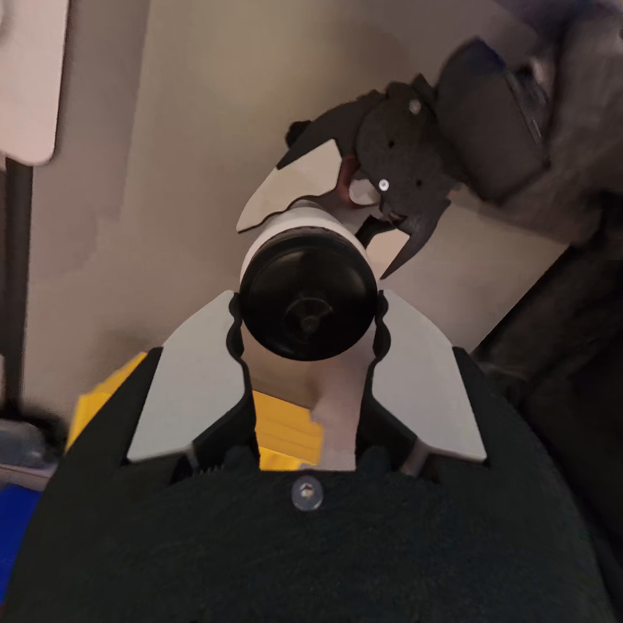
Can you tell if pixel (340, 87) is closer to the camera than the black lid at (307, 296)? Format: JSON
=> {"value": false}
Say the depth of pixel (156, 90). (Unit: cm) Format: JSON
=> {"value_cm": 24.5}
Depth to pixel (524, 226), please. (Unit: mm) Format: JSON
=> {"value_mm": 308}
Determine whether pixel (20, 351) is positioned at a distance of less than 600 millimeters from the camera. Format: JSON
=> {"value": true}
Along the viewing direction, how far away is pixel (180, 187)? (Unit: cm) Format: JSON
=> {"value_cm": 28.1}
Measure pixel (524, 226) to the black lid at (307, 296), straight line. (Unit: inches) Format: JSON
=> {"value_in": 13.1}
